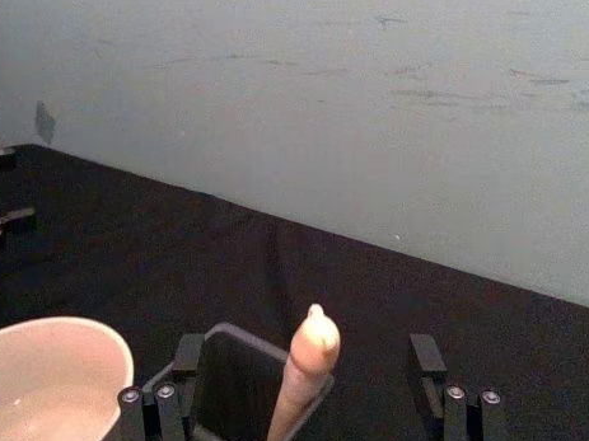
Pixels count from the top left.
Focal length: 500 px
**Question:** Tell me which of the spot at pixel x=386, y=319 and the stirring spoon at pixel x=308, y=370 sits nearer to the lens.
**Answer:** the stirring spoon at pixel x=308, y=370

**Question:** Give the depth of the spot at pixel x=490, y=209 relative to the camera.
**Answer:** 0.436 metres

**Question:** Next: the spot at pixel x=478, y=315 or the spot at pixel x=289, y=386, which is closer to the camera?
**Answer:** the spot at pixel x=289, y=386

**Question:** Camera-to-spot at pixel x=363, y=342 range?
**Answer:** 0.399 metres

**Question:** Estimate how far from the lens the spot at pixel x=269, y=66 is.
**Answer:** 0.502 metres

